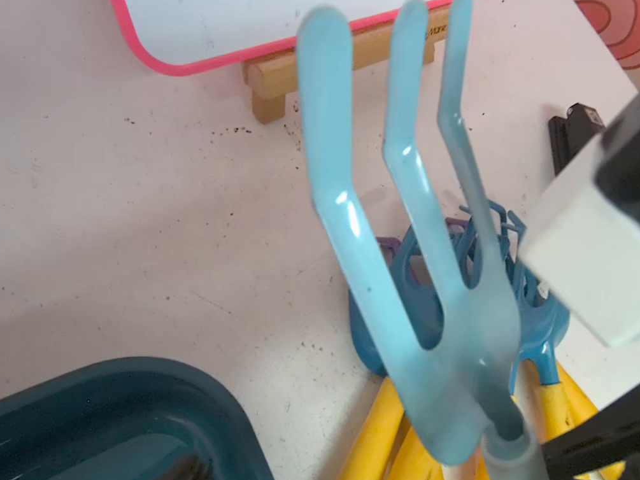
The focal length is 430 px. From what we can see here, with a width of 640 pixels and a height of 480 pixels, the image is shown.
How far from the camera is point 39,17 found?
1.045 ft

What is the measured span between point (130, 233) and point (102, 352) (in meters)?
0.06

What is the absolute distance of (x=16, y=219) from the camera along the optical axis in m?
0.27

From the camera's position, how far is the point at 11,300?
25.2 cm

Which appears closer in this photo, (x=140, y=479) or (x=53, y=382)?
(x=53, y=382)

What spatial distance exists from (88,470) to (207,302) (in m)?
0.09

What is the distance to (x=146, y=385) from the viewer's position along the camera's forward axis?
0.678 feet

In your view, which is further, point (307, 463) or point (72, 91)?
point (72, 91)

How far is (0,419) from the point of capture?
0.601 feet

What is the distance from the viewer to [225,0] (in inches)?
9.81

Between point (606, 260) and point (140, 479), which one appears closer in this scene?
point (606, 260)

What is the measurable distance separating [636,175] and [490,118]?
34.2 cm

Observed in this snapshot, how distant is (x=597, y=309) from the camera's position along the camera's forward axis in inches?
2.87

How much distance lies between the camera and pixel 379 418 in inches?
9.25

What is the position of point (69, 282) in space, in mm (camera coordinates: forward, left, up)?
(259, 128, -21)

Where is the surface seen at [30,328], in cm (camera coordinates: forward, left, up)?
(24.9, 13.9, -4.1)

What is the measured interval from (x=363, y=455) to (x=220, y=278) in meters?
0.13

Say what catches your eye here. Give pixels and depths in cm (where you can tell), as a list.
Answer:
- rake (470, 353)
- storage box (113, 376): 19.2 cm
